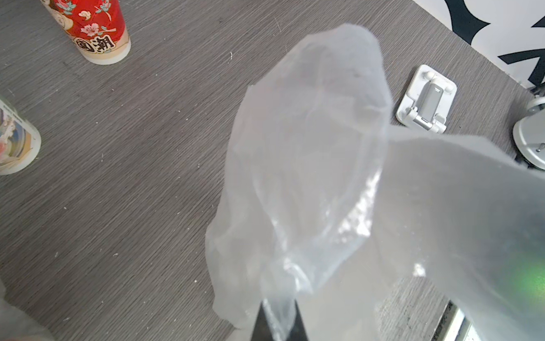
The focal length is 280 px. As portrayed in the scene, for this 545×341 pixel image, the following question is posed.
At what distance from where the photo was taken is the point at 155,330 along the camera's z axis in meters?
0.270

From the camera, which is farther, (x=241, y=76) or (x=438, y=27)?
(x=438, y=27)

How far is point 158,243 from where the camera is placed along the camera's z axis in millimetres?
293

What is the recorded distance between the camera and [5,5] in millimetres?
352

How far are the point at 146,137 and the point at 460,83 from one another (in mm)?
479

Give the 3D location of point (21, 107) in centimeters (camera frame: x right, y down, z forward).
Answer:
(-28.6, -6.8, 31.3)

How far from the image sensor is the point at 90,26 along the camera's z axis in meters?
0.291

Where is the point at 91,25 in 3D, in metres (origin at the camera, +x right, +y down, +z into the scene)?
(-0.194, -0.146, 0.292)

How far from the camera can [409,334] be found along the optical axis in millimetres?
307

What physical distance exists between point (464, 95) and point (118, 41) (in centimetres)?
50.6

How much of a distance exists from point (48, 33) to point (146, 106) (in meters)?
0.160

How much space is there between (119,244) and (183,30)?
27.7cm

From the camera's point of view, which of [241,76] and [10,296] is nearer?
[10,296]

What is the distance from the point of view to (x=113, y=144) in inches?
12.50

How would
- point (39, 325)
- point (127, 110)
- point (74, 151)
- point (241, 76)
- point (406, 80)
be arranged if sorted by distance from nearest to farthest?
point (39, 325) < point (74, 151) < point (127, 110) < point (241, 76) < point (406, 80)

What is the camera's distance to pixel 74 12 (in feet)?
0.888

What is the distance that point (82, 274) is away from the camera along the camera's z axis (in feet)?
0.894

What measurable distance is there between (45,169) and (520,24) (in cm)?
73.2

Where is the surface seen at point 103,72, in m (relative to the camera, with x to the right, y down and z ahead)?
(-0.212, -0.116, 0.344)

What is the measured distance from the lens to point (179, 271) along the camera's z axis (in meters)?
0.289

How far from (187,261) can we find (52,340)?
12.4 centimetres

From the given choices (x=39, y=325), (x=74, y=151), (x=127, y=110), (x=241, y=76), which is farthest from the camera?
(x=241, y=76)

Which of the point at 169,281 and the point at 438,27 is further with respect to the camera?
the point at 438,27
